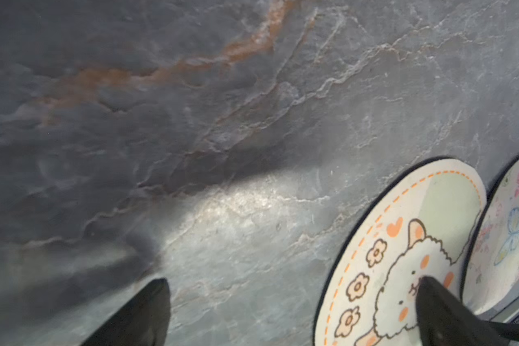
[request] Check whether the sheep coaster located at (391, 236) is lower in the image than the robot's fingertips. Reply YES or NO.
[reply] NO
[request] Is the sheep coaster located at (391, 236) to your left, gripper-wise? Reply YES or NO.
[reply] NO
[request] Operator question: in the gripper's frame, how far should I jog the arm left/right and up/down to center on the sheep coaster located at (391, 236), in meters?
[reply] right by 0.067, then down by 0.041
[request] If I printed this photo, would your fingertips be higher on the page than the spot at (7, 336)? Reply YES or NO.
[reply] YES
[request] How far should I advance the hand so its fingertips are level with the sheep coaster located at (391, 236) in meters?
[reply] 0.065
